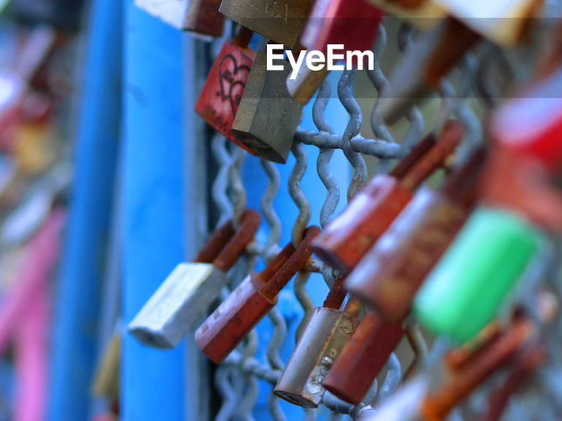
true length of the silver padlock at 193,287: 0.064 meters
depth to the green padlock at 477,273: 0.436 meters
